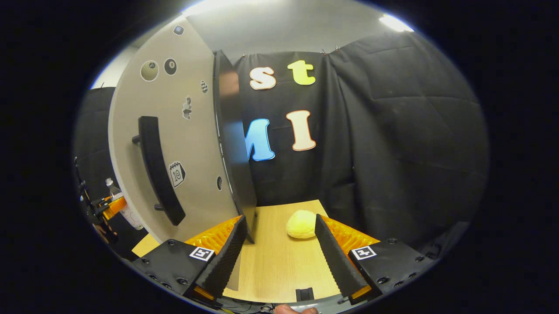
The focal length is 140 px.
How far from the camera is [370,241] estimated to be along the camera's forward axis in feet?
0.24

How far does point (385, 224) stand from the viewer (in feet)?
1.94

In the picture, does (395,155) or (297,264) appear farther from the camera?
(395,155)

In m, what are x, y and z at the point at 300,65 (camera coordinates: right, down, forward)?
(0.159, -0.841, 0.846)

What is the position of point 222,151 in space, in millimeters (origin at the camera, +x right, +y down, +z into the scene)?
(-174, -32, 397)

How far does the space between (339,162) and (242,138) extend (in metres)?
0.66

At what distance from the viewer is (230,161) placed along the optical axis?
1.381 feet

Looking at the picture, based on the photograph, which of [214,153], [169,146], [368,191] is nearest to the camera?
[169,146]

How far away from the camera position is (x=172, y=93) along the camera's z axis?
0.540 ft

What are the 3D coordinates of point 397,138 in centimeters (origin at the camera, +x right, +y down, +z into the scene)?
(60.8, -13.2, 52.5)

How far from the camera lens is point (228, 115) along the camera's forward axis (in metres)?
0.44

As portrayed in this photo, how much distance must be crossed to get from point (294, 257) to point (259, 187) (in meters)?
0.57

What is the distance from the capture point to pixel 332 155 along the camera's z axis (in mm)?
933

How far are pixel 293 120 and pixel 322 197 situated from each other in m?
0.68

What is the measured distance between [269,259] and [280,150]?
717 millimetres

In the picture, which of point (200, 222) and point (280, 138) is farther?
point (280, 138)

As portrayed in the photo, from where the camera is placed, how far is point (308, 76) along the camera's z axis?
86.3 cm

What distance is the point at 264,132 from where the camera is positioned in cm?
85.8

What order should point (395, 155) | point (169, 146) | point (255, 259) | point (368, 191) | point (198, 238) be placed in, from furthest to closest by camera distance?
point (368, 191), point (395, 155), point (255, 259), point (169, 146), point (198, 238)

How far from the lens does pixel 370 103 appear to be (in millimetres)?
631

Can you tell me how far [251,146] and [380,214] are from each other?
3.123 feet

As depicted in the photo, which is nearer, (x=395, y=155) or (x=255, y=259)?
(x=255, y=259)

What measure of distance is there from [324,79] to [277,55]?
0.44m
